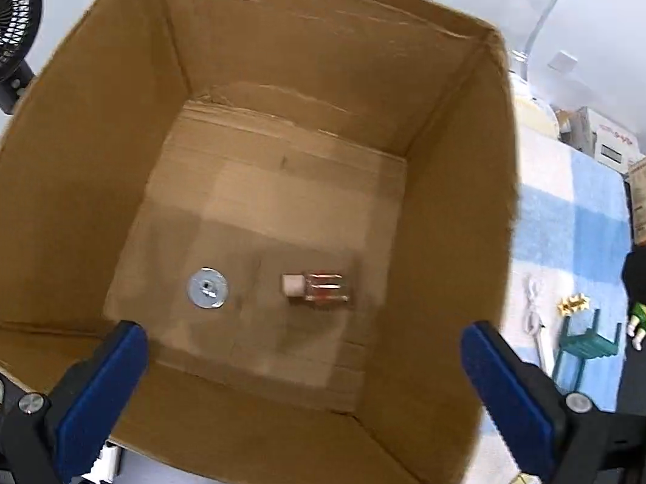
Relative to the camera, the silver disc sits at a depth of 0.342 m.
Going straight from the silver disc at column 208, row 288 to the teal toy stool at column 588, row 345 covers 0.422 m.
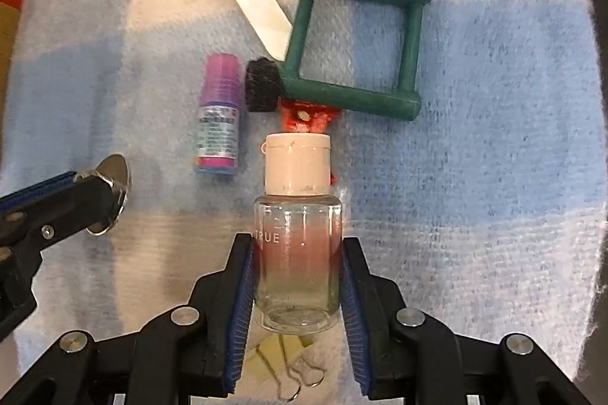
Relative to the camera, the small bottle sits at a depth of 0.108 m.
